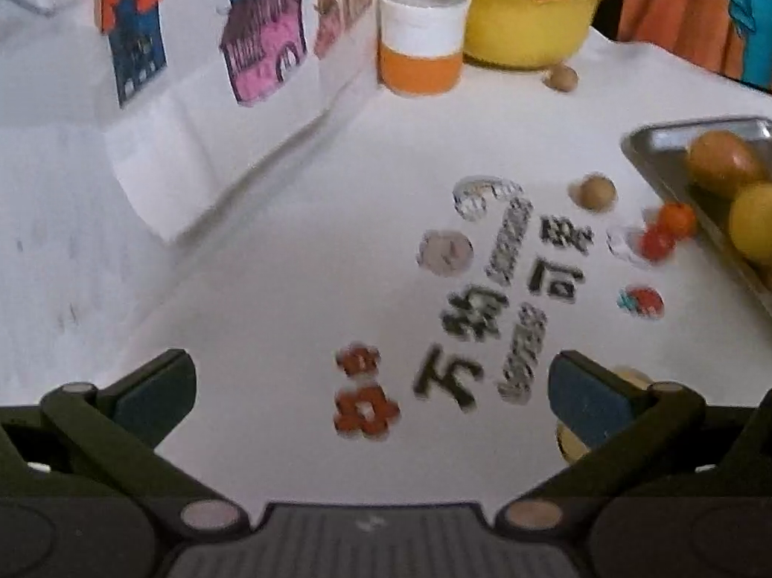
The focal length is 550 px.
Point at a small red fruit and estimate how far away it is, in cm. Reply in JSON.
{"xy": [656, 242], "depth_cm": 32.3}
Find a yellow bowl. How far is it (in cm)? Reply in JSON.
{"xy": [531, 26], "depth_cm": 49.7}
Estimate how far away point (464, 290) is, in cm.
31.4
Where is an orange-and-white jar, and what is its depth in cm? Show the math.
Pixel: (423, 41)
Opposite edges: (377, 31), (464, 31)
Size in pixels = 464 - 377 = 87 px
Real size ~ 7.8 cm
Depth = focal length * real size / size in pixels = 550 * 7.8 / 87 = 49.3 cm
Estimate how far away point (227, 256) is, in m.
0.331
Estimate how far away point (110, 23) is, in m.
0.220
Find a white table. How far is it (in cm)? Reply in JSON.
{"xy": [268, 313], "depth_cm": 29.8}
